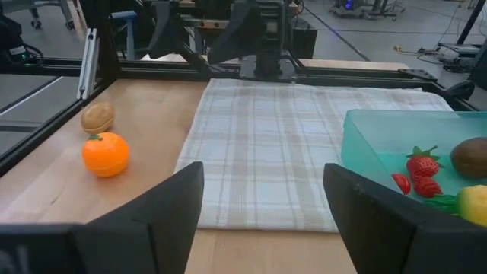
Looking down the gripper's axis, the fingertips are behind the checked cloth at (266, 134) by 0.274 metres.
The lateral correction needed for the checked cloth at (266, 134) is to the right.
Measured from the fingertips, the orange ribbed toy fruit at (105, 148) is 0.256 metres away.
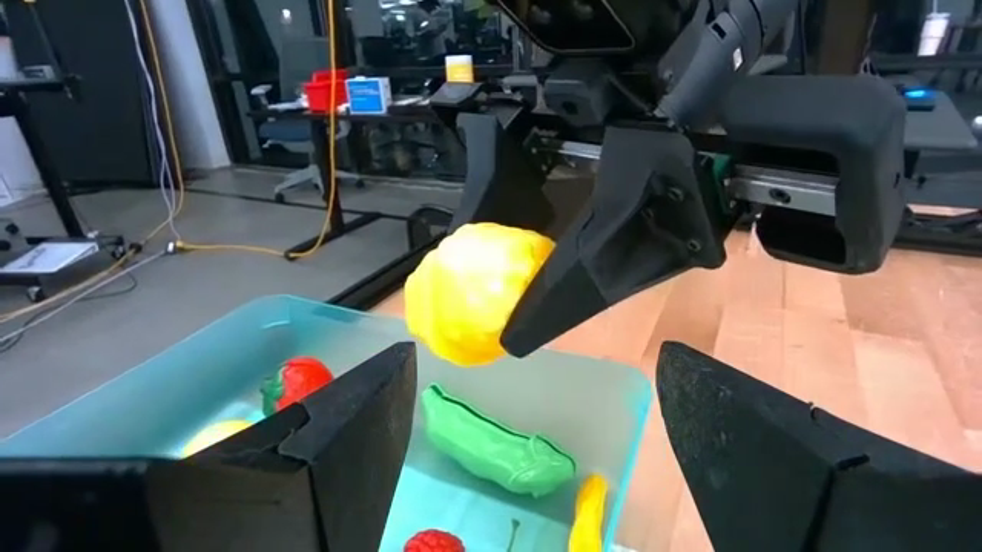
Looking down the gripper's axis, the fingertips are behind the yellow lemon at (468, 282) by 0.055 metres.
The lateral correction needed for the yellow lemon at (468, 282) is to the left.
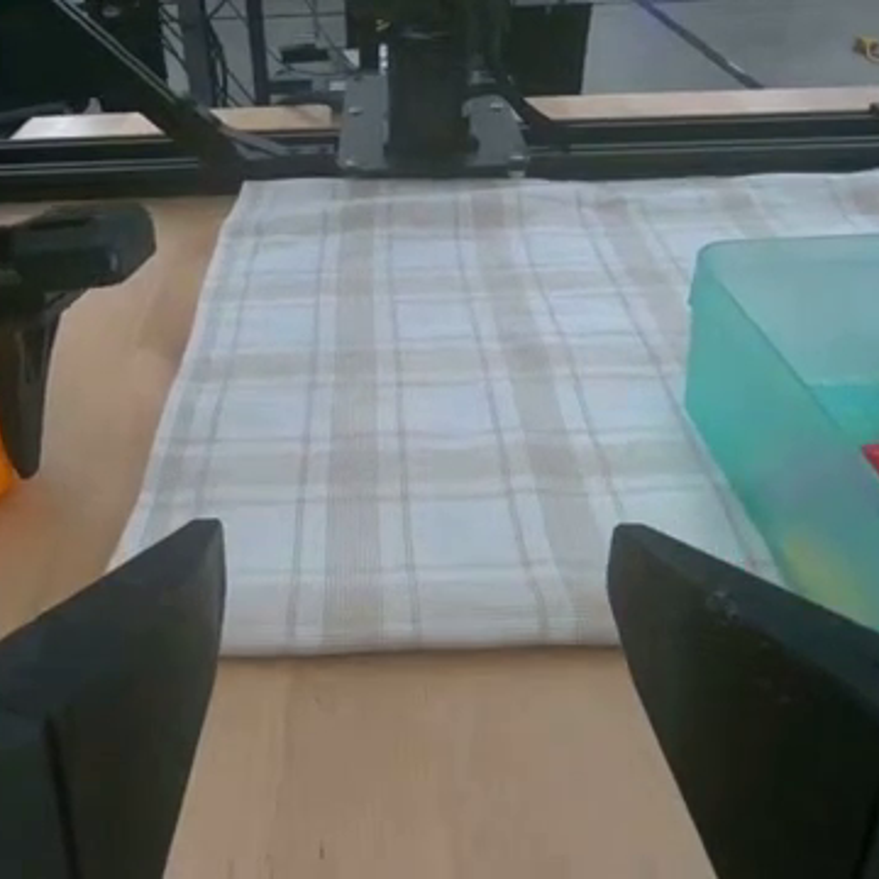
Looking down the gripper's axis, the fingertips are behind the checked cloth at (421, 428) by 0.222 metres.
